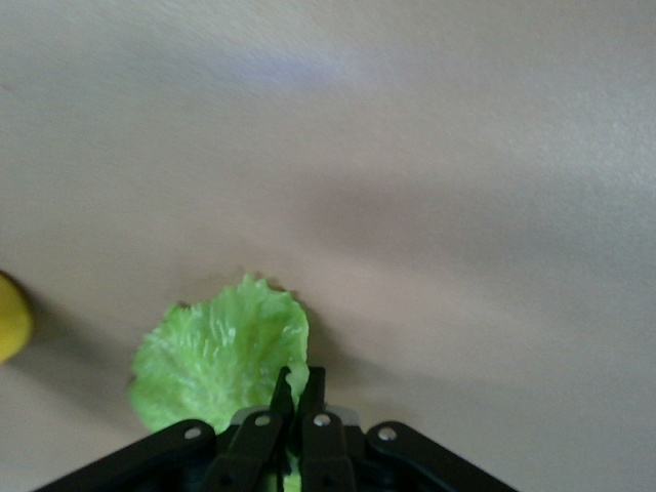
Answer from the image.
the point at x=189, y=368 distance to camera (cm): 16
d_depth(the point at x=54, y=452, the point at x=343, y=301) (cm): 5
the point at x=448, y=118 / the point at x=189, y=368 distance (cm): 14
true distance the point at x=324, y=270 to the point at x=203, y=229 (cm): 5
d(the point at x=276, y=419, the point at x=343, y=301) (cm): 5
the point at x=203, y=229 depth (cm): 15
